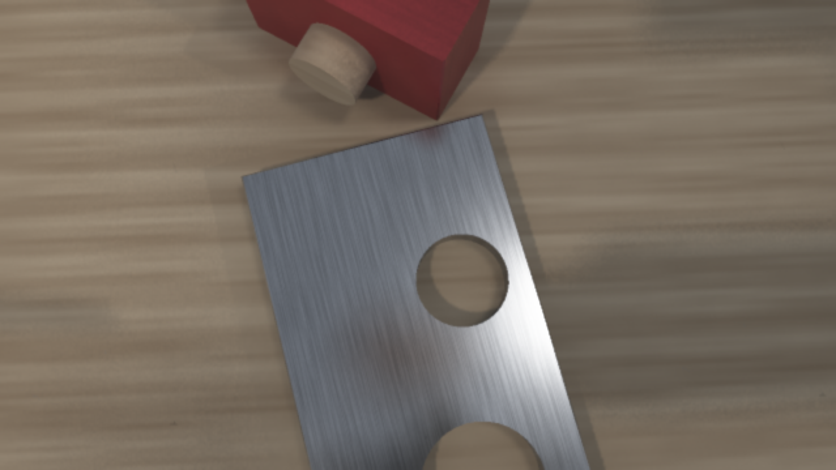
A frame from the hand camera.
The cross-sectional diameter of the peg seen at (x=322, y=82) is 2.1 centimetres.
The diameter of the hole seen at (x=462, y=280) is 2.6 centimetres.
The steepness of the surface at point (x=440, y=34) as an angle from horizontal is 0°.
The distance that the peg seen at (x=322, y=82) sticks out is 1.2 centimetres.
